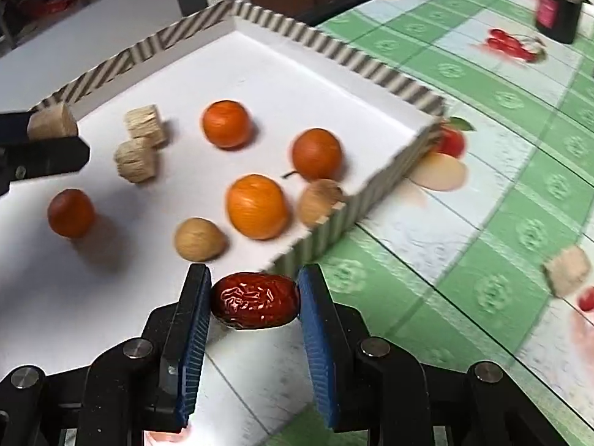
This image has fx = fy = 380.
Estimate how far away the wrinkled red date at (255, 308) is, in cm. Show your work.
Actual size ≈ 1.8 cm
Edges: (255, 272), (255, 329)
Apparent size = 329 − 272 = 57 px
Distance = focal length × actual size ÷ apparent size = 380 × 1.8 ÷ 57 = 12.0 cm
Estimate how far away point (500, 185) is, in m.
0.197
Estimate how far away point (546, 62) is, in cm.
26.8
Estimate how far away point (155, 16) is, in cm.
244.6
